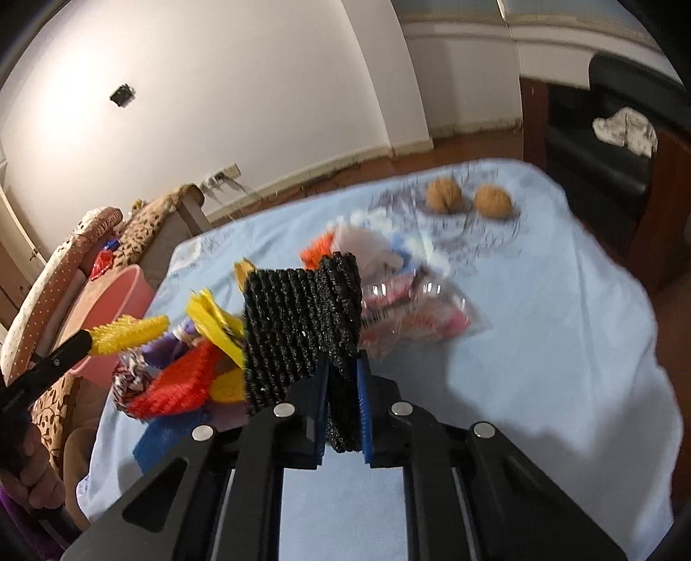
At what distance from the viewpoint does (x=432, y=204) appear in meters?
0.232

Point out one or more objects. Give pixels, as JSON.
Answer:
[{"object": "black foam net", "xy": [302, 328]}, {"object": "bench", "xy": [601, 172]}]

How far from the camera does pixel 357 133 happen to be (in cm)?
149.1

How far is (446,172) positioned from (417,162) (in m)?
1.381

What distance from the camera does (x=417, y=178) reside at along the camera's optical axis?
27.3 centimetres

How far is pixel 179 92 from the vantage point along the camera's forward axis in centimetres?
105.9

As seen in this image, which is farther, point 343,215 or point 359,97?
point 359,97

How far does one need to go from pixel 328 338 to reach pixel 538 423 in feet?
0.408

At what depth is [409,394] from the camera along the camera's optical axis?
0.469ft

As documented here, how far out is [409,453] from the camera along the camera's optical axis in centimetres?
6.1

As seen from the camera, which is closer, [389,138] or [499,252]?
[499,252]

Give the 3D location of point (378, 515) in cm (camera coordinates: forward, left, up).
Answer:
(10.0, -1.8, -11.5)

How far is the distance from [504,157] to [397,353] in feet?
5.454

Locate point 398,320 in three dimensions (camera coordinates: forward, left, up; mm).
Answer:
(147, -31, -15)

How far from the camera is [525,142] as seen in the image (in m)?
0.876

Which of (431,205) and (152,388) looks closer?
(152,388)

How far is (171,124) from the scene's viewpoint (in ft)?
3.914

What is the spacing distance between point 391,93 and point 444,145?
0.525 m
